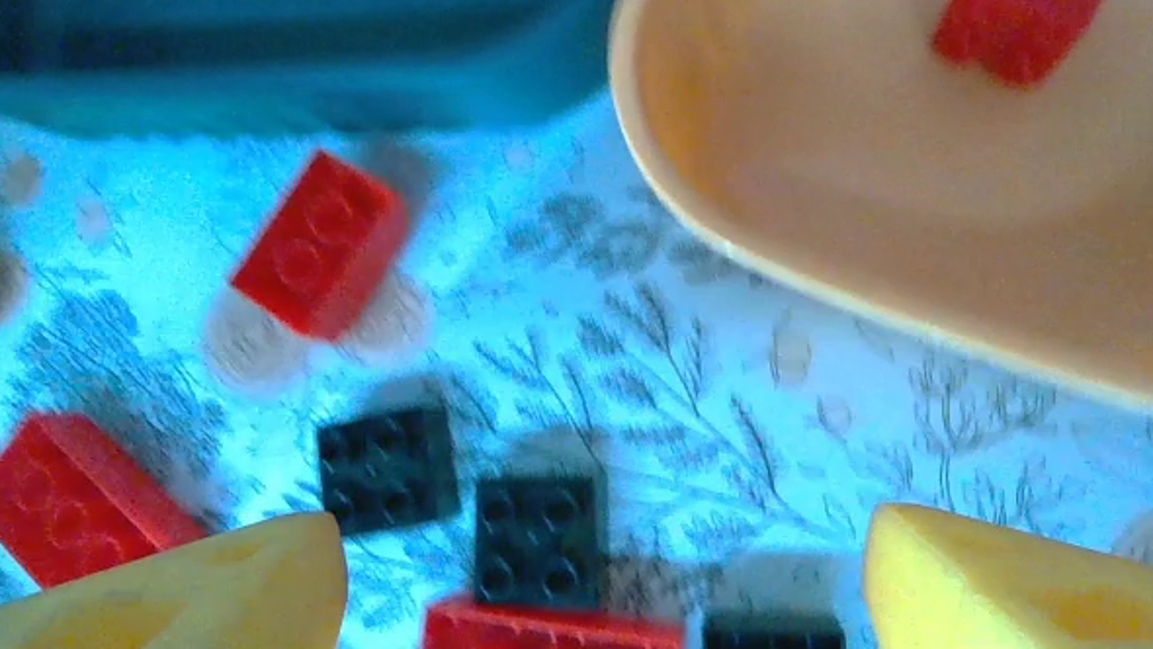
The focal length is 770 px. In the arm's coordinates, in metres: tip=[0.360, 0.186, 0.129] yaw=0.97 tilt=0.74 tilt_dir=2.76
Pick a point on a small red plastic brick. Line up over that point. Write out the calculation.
Small red plastic brick: pixel (67, 501)
Where the gripper would land: (689, 507)
Gap right in the image ≈ -0.173 m
Gap up in the image ≈ 0.004 m
Image right, in the arm's axes = (cos(yaw), sin(yaw)) = (cos(0.97), sin(0.97)) = (0.565, 0.825)
Image up, in the arm's axes = (-sin(yaw), cos(yaw)) = (-0.825, 0.565)
Move = gap right * image right + gap up * image up = -0.173 * (0.565, 0.825) + 0.004 * (-0.825, 0.565) = (-0.101, -0.140) m
New position = tip + move = (0.360, 0.186) + (-0.101, -0.140) = (0.259, 0.046) m
Length of the move = sqrt((-0.101)^2 + (-0.140)^2) = 0.173 m
Lined up before moving (within 0.02 m)? 0.173 >= 0.02, so no
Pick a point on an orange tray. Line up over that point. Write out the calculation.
Orange tray: pixel (1030, 229)
Where the gripper would land: (689, 507)
Gap right in the image ≈ 0.093 m
Gap up in the image ≈ 0.069 m
Image right, in the arm's axes = (cos(yaw), sin(yaw)) = (cos(0.97), sin(0.97)) = (0.565, 0.825)
Image up, in the arm's axes = (-sin(yaw), cos(yaw)) = (-0.825, 0.565)
Move = gap right * image right + gap up * image up = 0.093 * (0.565, 0.825) + 0.069 * (-0.825, 0.565) = (-0.004, 0.116) m
New position = tip + move = (0.360, 0.186) + (-0.004, 0.116) = (0.356, 0.302) m
Length of the move = sqrt((-0.004)^2 + 0.116^2) = 0.116 m
Lined up before moving (within 0.02 m)? 0.116 >= 0.02, so no
